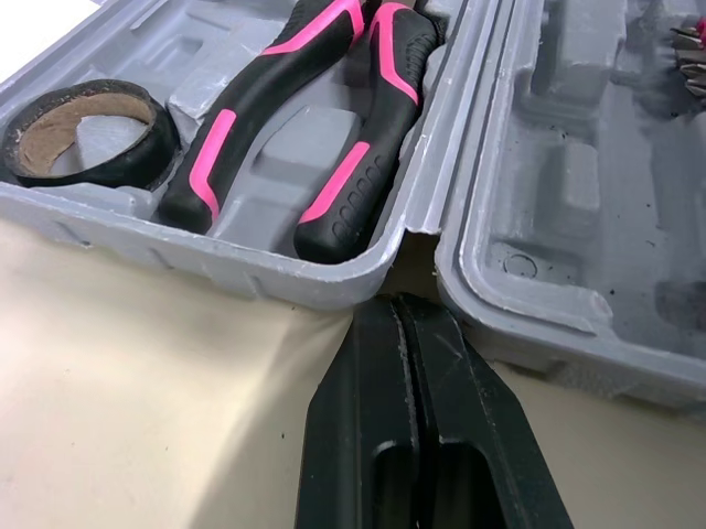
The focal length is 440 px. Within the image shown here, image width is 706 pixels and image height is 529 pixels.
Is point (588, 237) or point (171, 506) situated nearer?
point (171, 506)

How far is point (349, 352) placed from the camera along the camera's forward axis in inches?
3.02

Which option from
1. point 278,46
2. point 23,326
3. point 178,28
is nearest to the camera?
point 23,326

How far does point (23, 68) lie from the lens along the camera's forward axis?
12.2cm

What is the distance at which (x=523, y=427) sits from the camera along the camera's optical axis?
0.202ft

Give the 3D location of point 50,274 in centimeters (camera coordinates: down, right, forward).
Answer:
(0.2, -7.7, 10.8)

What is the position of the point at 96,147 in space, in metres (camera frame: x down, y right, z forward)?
(-0.033, -0.071, 0.118)

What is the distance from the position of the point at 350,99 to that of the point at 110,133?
0.231ft

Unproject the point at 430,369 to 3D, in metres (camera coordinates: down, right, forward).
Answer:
(0.016, 0.012, 0.067)

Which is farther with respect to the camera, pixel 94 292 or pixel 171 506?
pixel 94 292

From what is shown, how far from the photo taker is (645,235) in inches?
4.14

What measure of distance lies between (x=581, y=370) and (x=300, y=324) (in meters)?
0.058

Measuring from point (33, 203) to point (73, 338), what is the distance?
0.032 m

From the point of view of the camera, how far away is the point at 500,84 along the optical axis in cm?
11.4

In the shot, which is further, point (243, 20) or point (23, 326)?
point (243, 20)

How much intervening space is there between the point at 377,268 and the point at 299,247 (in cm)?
2.0

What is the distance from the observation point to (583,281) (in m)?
0.100

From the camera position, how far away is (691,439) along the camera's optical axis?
85mm

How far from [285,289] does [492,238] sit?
5.3 centimetres

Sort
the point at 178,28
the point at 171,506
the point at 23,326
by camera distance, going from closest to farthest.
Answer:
the point at 171,506 < the point at 23,326 < the point at 178,28

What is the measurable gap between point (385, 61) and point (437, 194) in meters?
0.052

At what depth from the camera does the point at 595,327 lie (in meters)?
0.075

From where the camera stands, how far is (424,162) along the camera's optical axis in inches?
3.88
